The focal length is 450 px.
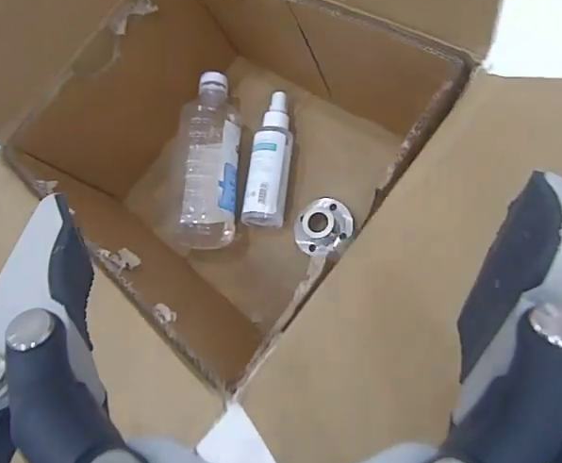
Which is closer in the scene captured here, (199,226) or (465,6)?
(465,6)

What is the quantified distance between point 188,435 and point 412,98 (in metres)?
0.266

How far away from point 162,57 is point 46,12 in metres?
0.114

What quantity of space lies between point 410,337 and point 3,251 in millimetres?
282

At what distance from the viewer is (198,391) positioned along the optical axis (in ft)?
0.831

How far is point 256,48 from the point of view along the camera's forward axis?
450 millimetres

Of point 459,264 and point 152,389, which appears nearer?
point 459,264

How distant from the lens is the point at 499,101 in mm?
225

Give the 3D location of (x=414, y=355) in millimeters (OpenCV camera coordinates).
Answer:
(58, 55, 205)

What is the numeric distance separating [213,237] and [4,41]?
0.235 metres

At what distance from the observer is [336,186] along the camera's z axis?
42.7 cm

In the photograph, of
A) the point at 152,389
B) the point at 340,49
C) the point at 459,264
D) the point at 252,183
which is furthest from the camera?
the point at 252,183

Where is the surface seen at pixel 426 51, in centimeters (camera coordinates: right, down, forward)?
(8.8, -11.0, 26.3)

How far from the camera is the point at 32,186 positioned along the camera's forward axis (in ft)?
1.170

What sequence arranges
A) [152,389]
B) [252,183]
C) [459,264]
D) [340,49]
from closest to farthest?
[459,264]
[152,389]
[340,49]
[252,183]

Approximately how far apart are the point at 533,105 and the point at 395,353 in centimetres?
13.7

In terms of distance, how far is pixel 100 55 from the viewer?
0.395m

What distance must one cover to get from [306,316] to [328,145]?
9.35 inches

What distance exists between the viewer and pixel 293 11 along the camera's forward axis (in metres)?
0.329

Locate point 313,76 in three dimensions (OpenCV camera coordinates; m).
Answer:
(0.029, -0.148, 0.423)

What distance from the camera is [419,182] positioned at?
0.779ft

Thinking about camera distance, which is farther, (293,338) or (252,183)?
(252,183)

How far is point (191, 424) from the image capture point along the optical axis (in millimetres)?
247
